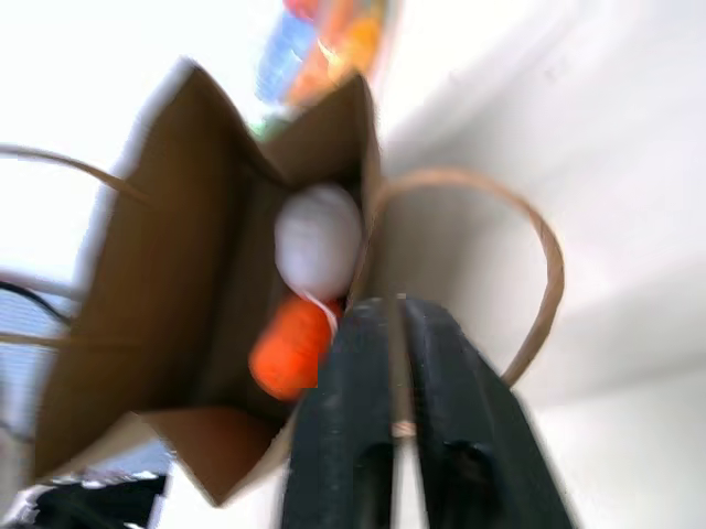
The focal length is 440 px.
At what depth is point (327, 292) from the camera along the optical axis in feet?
0.85

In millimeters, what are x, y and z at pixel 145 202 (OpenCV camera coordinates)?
(-111, -34, 239)

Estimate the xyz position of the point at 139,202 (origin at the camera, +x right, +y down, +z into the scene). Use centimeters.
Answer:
(-11.3, -3.4, 23.6)

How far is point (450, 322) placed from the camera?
0.262 feet

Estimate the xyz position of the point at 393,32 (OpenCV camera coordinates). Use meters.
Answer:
(0.041, -0.205, 0.382)

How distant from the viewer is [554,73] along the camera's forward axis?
0.710ft

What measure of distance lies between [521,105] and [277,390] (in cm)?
20.6

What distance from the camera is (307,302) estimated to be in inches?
10.28

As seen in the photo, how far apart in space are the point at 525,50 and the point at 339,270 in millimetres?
161

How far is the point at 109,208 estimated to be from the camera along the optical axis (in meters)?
0.22

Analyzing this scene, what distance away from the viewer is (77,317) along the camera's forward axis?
0.22 m

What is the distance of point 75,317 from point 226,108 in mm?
138

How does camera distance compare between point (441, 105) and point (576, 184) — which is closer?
point (576, 184)

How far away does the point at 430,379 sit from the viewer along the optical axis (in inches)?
2.61

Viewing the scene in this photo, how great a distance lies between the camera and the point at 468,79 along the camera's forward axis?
0.27m

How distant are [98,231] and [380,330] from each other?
19.9cm

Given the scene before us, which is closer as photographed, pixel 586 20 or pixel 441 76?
pixel 586 20

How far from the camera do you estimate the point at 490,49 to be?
0.859ft

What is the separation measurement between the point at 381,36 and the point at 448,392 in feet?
1.32

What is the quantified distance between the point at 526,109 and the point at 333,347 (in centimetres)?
20.1
